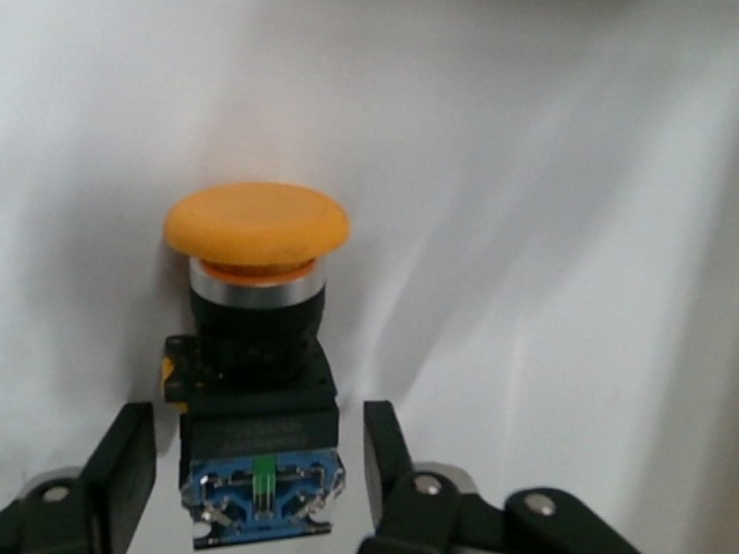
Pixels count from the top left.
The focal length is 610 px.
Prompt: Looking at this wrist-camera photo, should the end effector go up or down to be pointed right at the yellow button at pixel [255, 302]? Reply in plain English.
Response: Up, in the camera frame.

